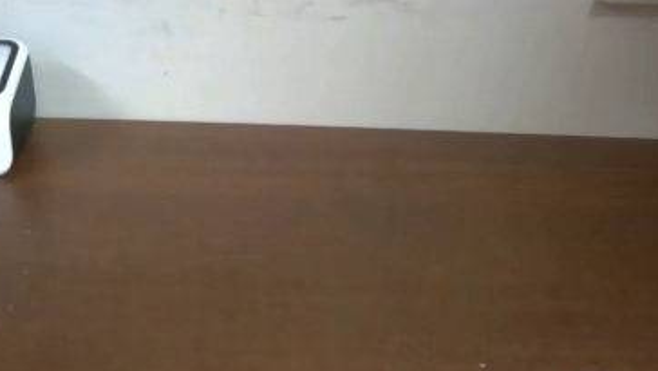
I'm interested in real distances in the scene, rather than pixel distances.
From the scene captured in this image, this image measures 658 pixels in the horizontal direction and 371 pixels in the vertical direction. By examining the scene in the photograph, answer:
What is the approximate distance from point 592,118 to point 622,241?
22.6 centimetres

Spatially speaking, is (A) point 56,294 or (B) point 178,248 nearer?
(A) point 56,294

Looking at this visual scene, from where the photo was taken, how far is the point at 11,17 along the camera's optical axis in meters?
0.55

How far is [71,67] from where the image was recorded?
580 mm

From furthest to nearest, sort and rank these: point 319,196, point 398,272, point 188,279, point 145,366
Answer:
point 319,196 > point 398,272 > point 188,279 > point 145,366

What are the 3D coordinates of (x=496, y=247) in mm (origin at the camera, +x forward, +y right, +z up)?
(462, 124, -47)

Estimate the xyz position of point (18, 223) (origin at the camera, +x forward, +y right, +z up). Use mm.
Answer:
(421, -236, -29)

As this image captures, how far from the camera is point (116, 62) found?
583mm

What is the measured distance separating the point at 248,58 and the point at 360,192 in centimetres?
19.3

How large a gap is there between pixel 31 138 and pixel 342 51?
0.33m

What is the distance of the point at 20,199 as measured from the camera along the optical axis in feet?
1.47

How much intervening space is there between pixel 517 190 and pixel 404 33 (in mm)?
191

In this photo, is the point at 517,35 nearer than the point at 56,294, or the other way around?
the point at 56,294

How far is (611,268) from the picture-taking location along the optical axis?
452mm

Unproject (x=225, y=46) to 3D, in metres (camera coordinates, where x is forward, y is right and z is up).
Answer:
(0.589, -0.107, 0.141)

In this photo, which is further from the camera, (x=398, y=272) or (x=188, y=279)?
(x=398, y=272)

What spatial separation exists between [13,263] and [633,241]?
466 mm

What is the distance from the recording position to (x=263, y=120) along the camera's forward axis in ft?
2.07

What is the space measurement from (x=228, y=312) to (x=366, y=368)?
0.09m

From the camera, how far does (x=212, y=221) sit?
45.1 centimetres

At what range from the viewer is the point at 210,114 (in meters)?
0.62

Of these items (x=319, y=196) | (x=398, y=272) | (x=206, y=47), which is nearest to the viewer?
(x=398, y=272)

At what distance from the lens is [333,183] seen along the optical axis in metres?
0.53
